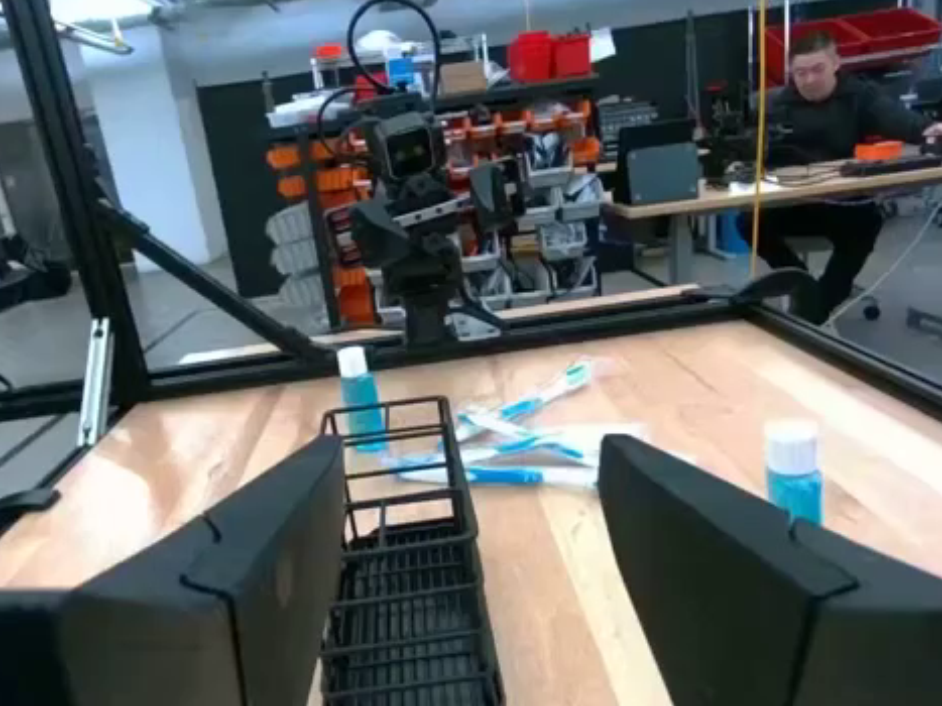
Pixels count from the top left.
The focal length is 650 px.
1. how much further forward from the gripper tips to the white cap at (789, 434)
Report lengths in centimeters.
18.0 centimeters
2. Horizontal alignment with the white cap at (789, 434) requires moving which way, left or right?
Right
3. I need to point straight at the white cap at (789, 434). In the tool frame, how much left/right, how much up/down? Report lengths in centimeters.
Right 17.1 centimeters / down 9.3 centimeters
